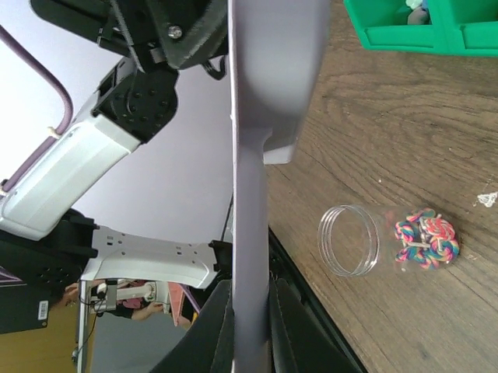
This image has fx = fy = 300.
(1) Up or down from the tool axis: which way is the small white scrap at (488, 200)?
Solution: Down.
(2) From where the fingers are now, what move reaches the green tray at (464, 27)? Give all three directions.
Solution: Right by 175 mm; up by 85 mm; forward by 213 mm.
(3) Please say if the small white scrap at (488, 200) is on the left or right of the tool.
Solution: Right.
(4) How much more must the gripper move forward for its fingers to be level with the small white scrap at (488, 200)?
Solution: 168 mm.
